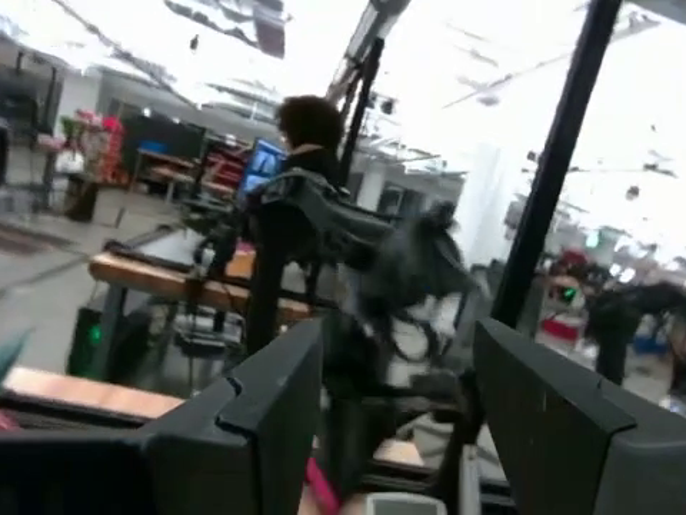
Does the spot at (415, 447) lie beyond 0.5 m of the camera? yep
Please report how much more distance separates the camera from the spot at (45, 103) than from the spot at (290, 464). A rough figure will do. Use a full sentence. The camera's distance to the spot at (45, 103) is greater than its distance to the spot at (290, 464) by 4.6 m.
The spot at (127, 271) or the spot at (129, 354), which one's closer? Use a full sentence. Comparing the spot at (129, 354) with the spot at (127, 271), the nearer to the camera is the spot at (127, 271).
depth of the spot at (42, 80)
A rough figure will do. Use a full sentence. The photo places the spot at (42, 80) at a depth of 4.7 m.
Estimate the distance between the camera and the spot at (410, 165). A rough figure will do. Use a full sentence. The distance from the camera to the spot at (410, 165) comes out to 4.8 m.
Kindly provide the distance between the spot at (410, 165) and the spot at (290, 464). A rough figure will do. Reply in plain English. Straight-line distance, the spot at (410, 165) to the spot at (290, 464): 4.9 m.
